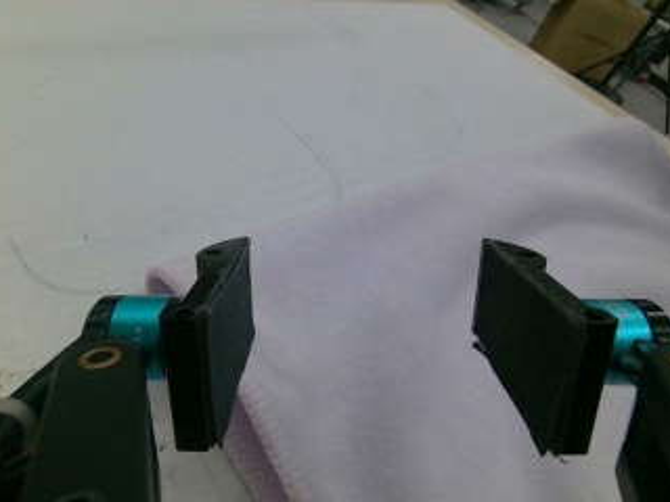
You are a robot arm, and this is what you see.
nearer to lens (the point at column 578, row 392 / the point at column 166, row 279) = point at column 578, row 392
nearer to lens (the point at column 151, row 329 / the point at column 317, row 373) = point at column 151, row 329
nearer to lens (the point at column 185, row 379 / the point at column 398, row 99) = point at column 185, row 379
the point at column 570, row 321 camera distance (meters) = 0.072
